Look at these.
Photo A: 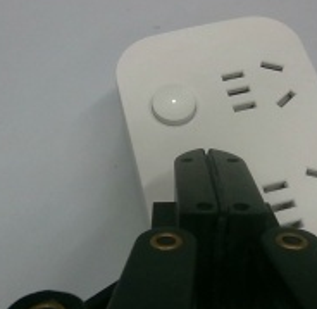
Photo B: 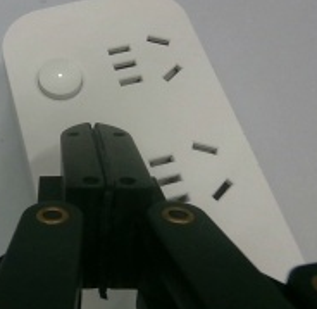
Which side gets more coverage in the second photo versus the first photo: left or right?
Right.
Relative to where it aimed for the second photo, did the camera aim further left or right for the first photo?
Left.
